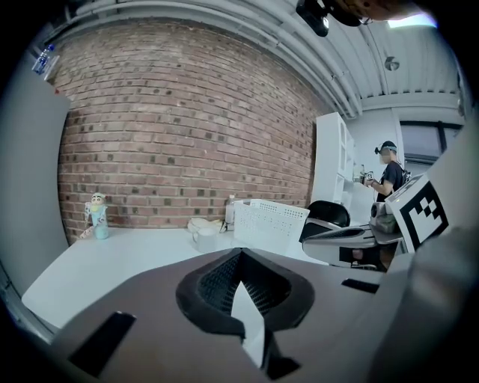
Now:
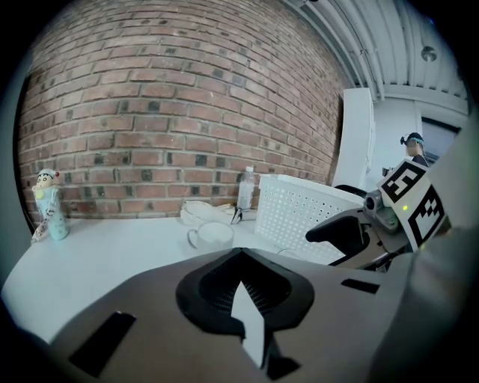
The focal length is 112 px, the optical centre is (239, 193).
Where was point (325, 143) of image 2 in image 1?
[300, 168]
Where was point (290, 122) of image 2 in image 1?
[262, 160]
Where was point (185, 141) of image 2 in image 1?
[190, 181]
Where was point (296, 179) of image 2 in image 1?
[265, 202]
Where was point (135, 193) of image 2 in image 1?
[159, 212]
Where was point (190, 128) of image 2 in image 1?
[193, 173]
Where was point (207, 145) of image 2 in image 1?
[204, 183]
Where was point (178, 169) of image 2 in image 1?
[187, 198]
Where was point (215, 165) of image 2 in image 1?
[209, 195]
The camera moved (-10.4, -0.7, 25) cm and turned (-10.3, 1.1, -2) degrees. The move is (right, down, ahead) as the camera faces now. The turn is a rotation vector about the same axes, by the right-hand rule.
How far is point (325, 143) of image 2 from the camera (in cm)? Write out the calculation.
In image 1: (300, 168)
Lens distortion: too large to triangulate
Depth by eye: about 74.8 cm
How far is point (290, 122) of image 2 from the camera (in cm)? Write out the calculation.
In image 1: (262, 160)
Lens distortion: too large to triangulate
Depth by eye: about 52.2 cm
